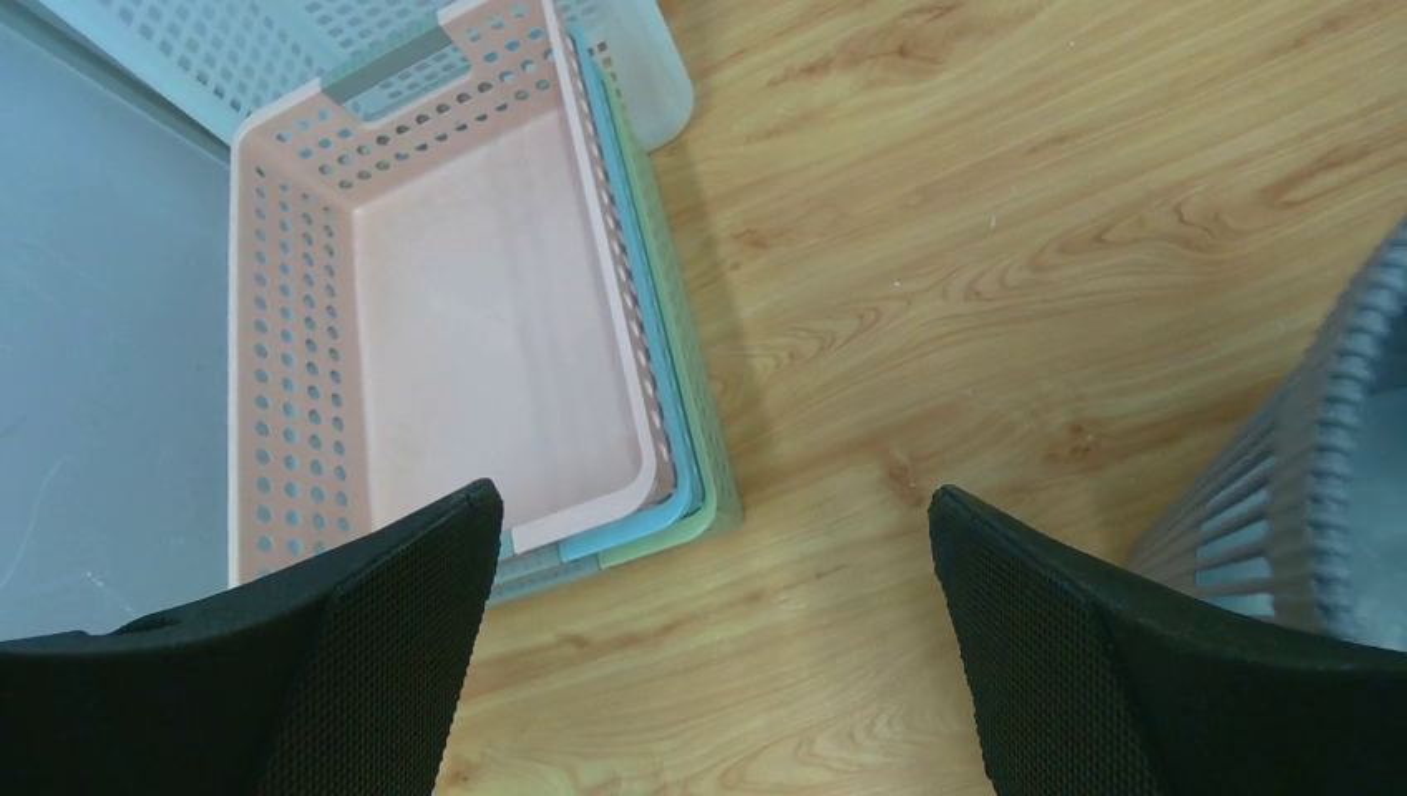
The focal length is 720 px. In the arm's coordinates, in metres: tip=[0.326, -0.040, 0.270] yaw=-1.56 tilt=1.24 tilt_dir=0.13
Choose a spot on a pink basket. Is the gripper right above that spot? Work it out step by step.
Pink basket: at (442, 357)
Going straight down, the gripper lands at: (876, 598)
Error right in the picture: about -0.235 m
Error up in the picture: about 0.133 m
Picture right, in the arm's axes = (cos(yaw), sin(yaw)) = (cos(-1.56), sin(-1.56)) = (0.011, -1.000)
Picture up, in the arm's axes = (-sin(yaw), cos(yaw)) = (1.000, 0.011)
Move = error right * picture right + error up * picture up = -0.235 * (0.011, -1.000) + 0.133 * (1.000, 0.011) = (0.130, 0.236) m
New position = tip + move = (0.326, -0.040) + (0.130, 0.236) = (0.456, 0.196) m
Length of the move = sqrt(0.130^2 + 0.236^2) = 0.269 m
Lined up (within 0.02 m)? 0.269 >= 0.02, so no
